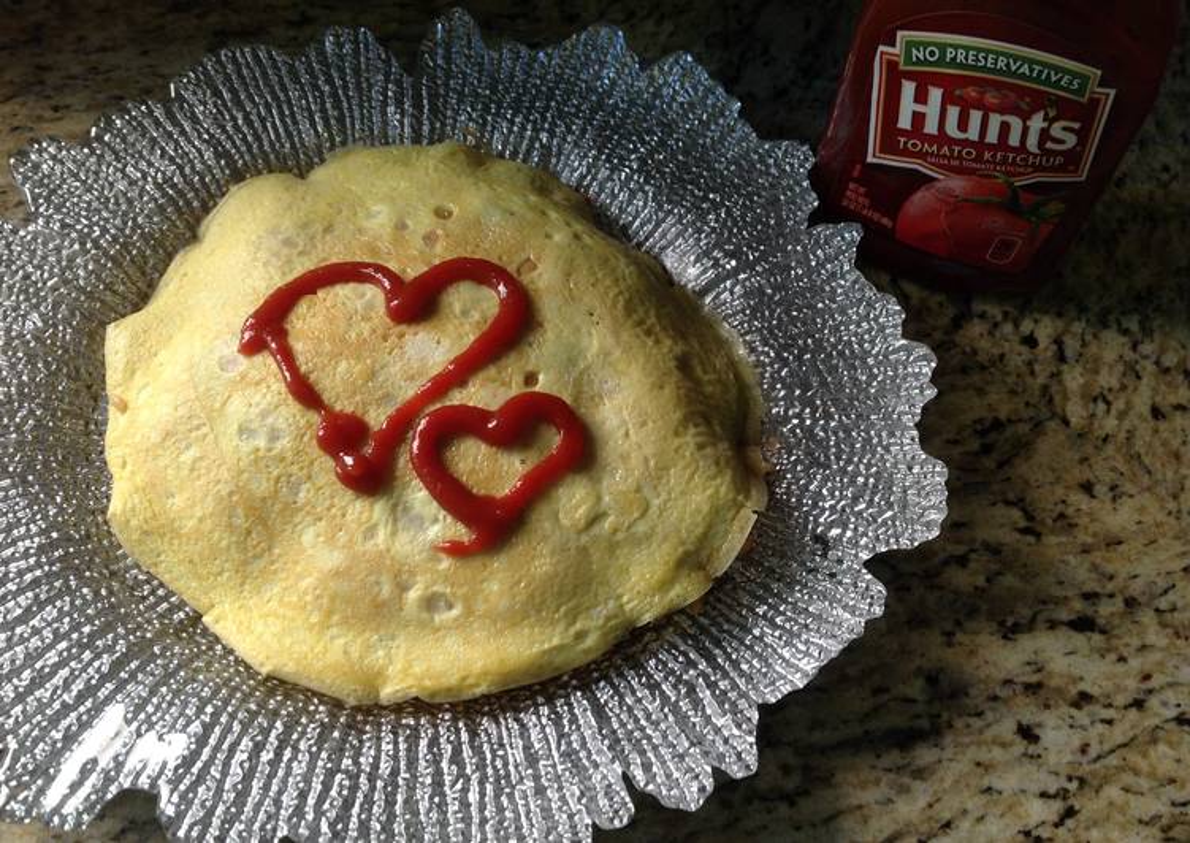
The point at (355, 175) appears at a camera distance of 0.589 meters.
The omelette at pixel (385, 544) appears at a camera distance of 0.538 meters.
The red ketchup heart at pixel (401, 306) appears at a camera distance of 0.548 meters.
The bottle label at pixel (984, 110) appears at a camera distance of 0.578 meters.
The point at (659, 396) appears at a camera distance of 0.557 meters.
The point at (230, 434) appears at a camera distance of 0.547 meters.
